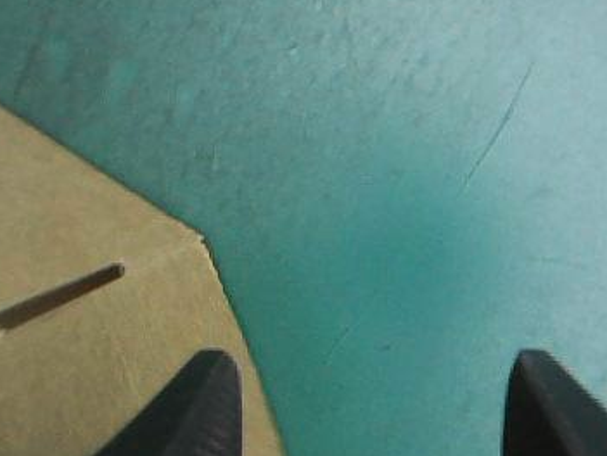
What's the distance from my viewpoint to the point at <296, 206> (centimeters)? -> 26.6
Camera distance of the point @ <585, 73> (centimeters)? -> 25.1
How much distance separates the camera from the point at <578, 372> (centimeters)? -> 26.0
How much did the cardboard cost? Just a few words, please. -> Can't tell from the photo.
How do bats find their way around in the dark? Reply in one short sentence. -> Many bats use echolocation, making high-pitched calls and listening for the echoes.
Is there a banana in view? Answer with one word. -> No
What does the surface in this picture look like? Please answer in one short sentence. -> It is a teal-green surface with some thin scratches and a slight shine.
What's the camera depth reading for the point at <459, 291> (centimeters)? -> 26.2
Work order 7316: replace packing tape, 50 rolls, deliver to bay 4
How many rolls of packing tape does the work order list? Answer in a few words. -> 50 rolls
